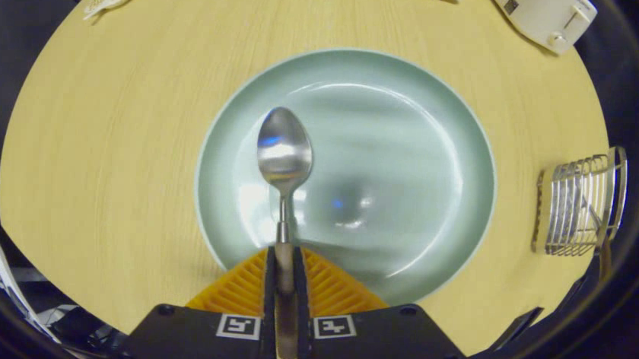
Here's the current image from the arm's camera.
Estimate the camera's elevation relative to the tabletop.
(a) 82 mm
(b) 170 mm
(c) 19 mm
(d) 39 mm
b
